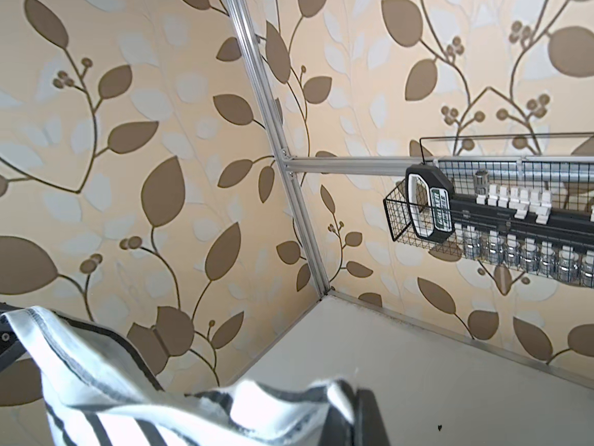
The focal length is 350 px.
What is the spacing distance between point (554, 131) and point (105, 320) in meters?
0.926

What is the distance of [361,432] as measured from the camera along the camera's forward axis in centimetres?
7.5

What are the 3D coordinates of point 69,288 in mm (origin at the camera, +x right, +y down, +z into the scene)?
(-439, 119, 767)

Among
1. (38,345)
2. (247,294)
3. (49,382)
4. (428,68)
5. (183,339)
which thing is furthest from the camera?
(247,294)

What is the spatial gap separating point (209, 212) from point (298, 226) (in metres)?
0.295

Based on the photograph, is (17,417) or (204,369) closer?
(17,417)

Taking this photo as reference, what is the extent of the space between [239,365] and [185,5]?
0.879 meters

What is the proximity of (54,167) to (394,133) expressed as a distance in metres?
0.663

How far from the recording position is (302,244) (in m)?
1.134

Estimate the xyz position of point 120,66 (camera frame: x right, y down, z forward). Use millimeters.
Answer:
(-354, -302, 770)

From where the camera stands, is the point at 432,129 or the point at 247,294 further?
the point at 247,294

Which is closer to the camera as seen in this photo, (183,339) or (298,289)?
(183,339)

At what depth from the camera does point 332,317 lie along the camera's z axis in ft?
3.363

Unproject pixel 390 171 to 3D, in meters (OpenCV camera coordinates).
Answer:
(0.210, -0.107, 0.734)

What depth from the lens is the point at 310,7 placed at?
2.421 feet

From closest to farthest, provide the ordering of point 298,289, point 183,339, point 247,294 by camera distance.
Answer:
point 183,339, point 247,294, point 298,289

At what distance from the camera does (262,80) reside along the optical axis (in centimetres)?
94.7

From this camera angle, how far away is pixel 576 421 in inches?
21.29

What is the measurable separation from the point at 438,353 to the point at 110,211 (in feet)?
2.561

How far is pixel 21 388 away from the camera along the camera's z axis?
2.444 feet

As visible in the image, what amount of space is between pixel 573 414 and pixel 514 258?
34.0cm

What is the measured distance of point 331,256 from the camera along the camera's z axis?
3.586 ft

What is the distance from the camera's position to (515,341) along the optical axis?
27.58 inches
